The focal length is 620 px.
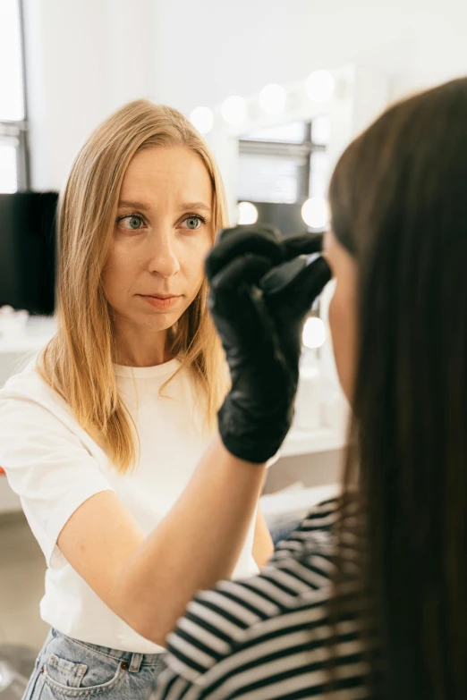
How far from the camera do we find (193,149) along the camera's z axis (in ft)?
2.64

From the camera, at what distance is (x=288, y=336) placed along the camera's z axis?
52cm

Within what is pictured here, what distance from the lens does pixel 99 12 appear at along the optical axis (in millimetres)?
2385

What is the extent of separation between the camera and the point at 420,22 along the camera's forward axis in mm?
1265

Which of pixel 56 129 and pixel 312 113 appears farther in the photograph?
pixel 56 129

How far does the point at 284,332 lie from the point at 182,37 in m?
1.95

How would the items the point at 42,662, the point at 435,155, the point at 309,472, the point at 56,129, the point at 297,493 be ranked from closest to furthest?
1. the point at 435,155
2. the point at 42,662
3. the point at 297,493
4. the point at 309,472
5. the point at 56,129

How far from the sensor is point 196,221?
2.71 ft

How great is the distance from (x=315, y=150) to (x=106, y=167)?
0.99 m

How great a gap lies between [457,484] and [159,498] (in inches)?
19.5

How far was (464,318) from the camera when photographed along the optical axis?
1.09 ft

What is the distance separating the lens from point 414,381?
0.35 m

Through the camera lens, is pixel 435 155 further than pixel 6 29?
No

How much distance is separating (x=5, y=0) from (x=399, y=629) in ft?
9.40

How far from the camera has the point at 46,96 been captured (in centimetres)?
237

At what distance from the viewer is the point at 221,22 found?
6.28 feet

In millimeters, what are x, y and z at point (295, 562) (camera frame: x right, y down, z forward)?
(41, 140, 405)

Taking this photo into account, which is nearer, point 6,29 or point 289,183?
point 289,183

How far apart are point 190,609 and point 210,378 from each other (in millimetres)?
550

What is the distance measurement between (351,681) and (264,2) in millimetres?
1787

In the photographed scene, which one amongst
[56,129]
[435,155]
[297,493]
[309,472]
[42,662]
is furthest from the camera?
[56,129]

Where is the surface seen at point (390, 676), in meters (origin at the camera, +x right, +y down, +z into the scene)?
(0.09, 0.18, 0.35)

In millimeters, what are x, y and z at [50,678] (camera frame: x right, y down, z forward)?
(-216, 389, 730)
